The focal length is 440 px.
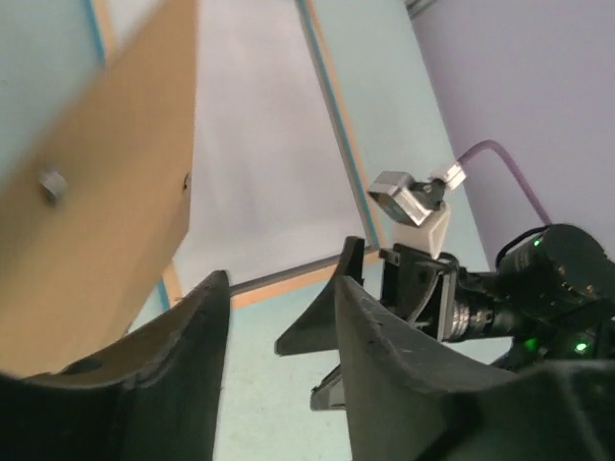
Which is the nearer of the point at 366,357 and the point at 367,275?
the point at 366,357

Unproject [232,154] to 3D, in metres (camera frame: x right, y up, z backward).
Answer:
(-0.093, 0.094, -0.537)

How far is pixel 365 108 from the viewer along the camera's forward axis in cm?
71.7

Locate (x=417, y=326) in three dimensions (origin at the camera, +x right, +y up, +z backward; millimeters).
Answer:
(72, -63, -290)

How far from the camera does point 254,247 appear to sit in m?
0.525

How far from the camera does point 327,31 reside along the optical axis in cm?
70.4

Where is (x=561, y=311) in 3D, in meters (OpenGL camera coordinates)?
(0.180, -0.058, -0.318)

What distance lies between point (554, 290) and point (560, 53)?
23.68 inches

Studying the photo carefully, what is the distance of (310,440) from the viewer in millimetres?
513

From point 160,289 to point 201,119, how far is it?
0.212m

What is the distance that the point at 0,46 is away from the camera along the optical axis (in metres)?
0.404

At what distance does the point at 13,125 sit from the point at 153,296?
0.209 metres

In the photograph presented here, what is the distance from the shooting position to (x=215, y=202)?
508mm

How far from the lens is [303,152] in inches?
24.06

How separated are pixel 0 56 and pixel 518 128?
78.7 centimetres

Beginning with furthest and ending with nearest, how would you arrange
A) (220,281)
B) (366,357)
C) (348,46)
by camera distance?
(348,46), (220,281), (366,357)

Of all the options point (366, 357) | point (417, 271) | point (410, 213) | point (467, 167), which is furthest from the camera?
point (467, 167)

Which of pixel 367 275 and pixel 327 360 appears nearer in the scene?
pixel 327 360

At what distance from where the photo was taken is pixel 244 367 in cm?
48.4

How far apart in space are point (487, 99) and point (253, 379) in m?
0.675

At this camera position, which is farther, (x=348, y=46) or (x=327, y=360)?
(x=348, y=46)

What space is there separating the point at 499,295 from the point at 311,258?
10.68 inches

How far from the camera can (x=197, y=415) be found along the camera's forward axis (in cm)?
9.1
